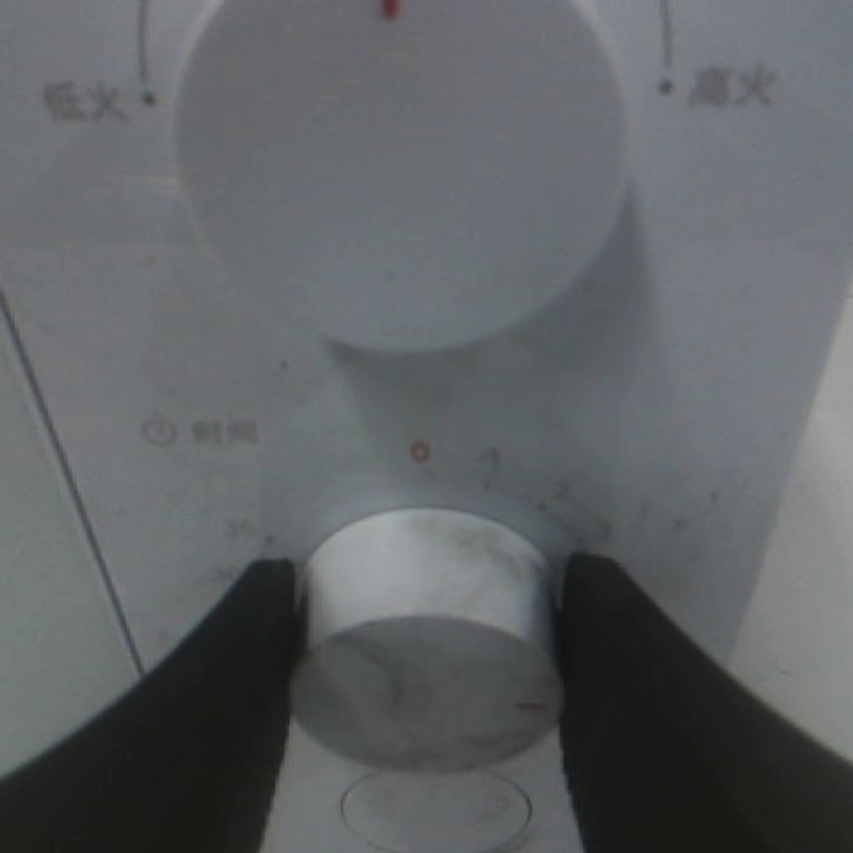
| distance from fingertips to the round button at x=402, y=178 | 3 inches |
